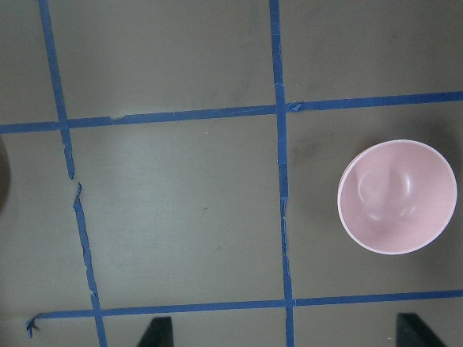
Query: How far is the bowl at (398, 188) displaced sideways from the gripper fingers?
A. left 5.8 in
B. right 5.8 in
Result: B. right 5.8 in
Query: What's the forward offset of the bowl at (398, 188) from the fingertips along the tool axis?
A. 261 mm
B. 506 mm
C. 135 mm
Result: A. 261 mm
